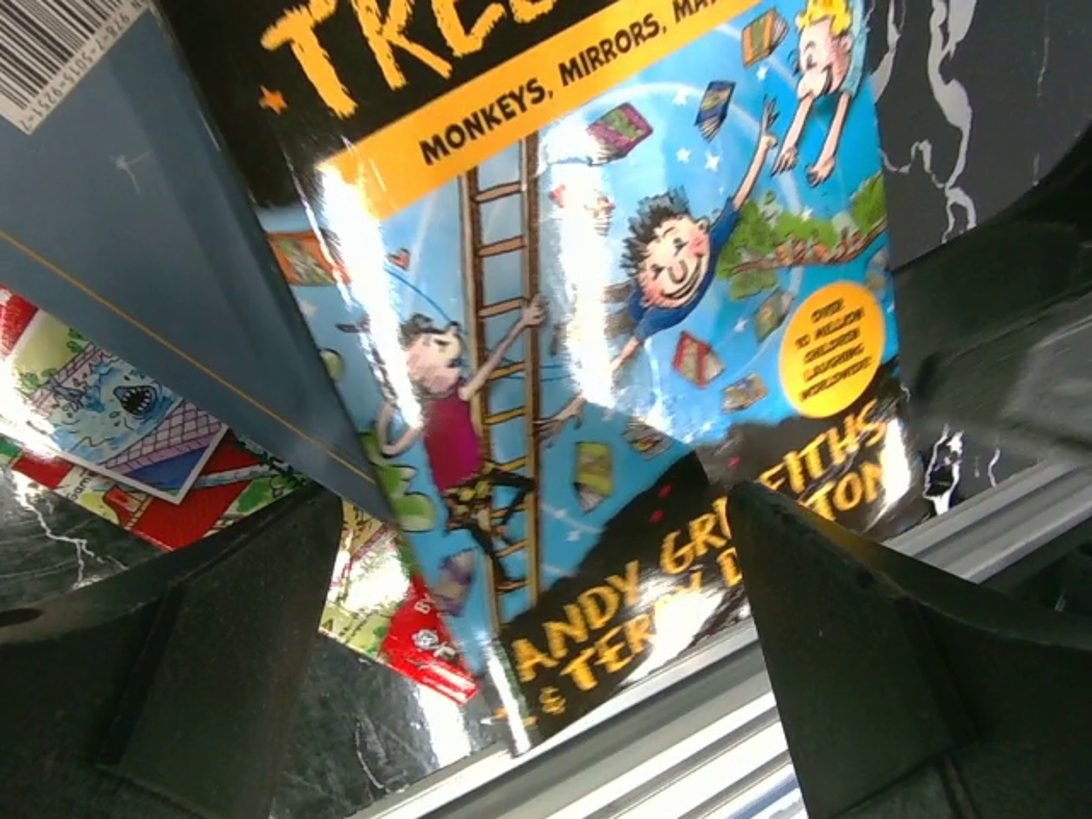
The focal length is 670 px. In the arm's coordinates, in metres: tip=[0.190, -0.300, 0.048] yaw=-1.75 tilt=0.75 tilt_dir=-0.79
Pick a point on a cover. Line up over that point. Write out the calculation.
Cover: pixel (577, 238)
Where the gripper would land: (539, 502)
Offset right in the picture: about 0.000 m
Offset up in the picture: about 0.058 m
Picture right, in the arm's axes = (cos(yaw), sin(yaw)) = (cos(-1.75), sin(-1.75)) = (-0.178, -0.984)
Picture up, in the arm's axes = (-sin(yaw), cos(yaw)) = (0.984, -0.178)
Move = offset right * picture right + offset up * picture up = 0.000 * (-0.178, -0.984) + 0.058 * (0.984, -0.178) = (0.057, -0.010) m
Goal = tip + move = (0.190, -0.300) + (0.057, -0.010) = (0.247, -0.310) m
Length of the move = sqrt(0.057^2 + (-0.010)^2) = 0.058 m
Already lined up (within 0.02 m)? 0.058 >= 0.02, so no
